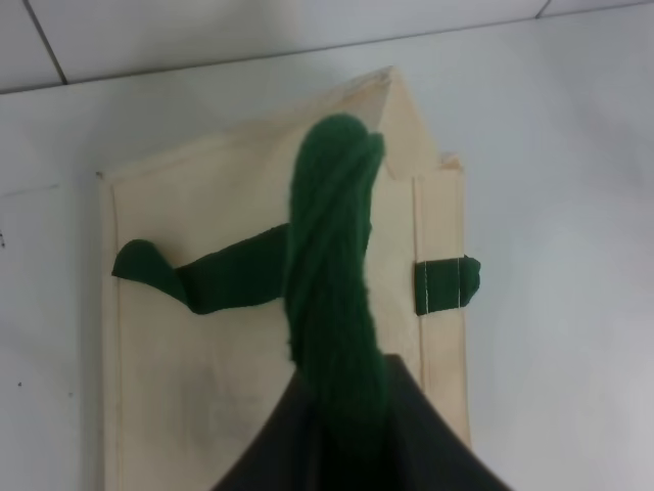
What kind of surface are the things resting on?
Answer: They are on a smooth, pale grey or white surface with a few small dark marks.
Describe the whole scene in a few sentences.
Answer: A flat beige item that looks like a bag or pouch lies on a pale surface, with dark green material across it. A twisted length of green material rises in front of it toward the camera. Dark, blurry shapes, probably the gripper's jaws, show at the bottom edge.
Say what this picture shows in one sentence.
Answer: The picture shows a beige, bag-like item with dark green strips of material, seen from above.
In terms of depth, which comes first from the camera: the bag at (205, 339) or pixel (587, 122)?
Answer: The bag at (205, 339).
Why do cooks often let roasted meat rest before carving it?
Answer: Resting helps the meat keep more of its juices when it is cut.
does the camera sit more than 30 cm from pixel (28, 452)
Answer yes or no.
Answer: Yes.
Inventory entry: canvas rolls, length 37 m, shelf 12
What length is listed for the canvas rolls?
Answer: The listed length is 37 m.
distance the bag at (205, 339) and pixel (17, 138)
Answer: 20.2 cm.
